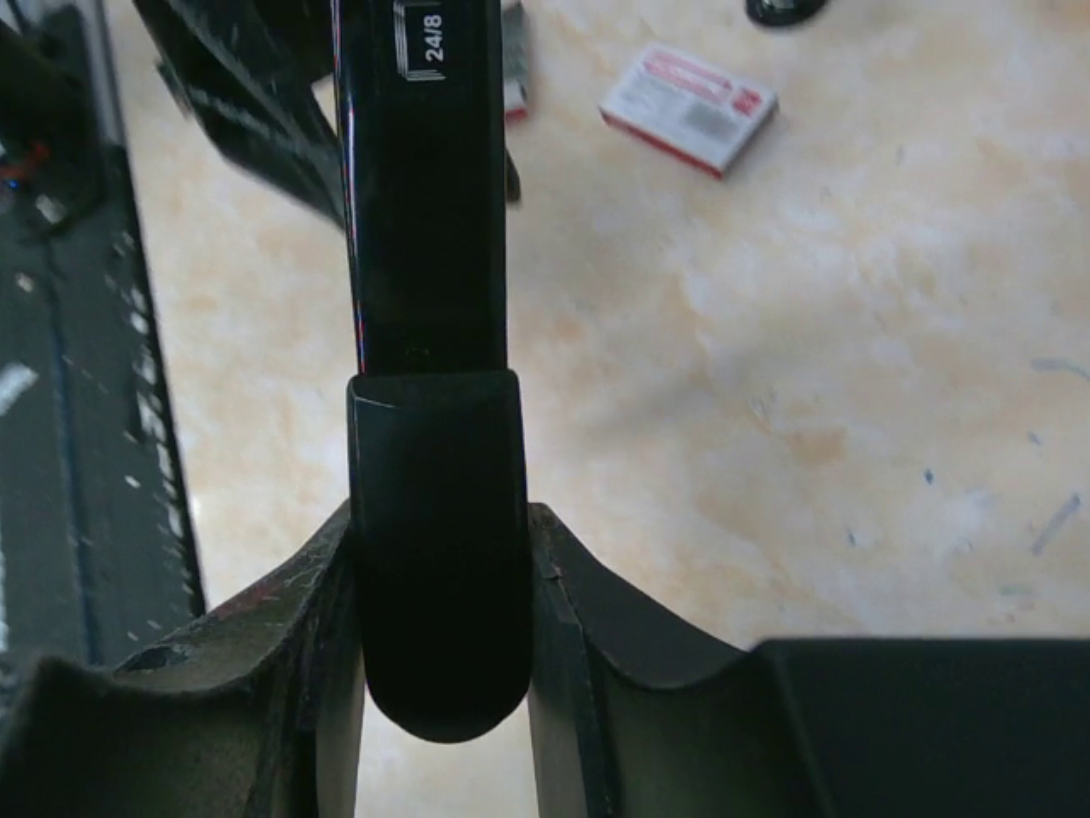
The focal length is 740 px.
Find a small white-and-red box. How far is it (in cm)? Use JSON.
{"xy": [682, 103], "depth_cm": 32.4}
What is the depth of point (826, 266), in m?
0.293
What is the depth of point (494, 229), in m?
0.122
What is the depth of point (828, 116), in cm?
31.1
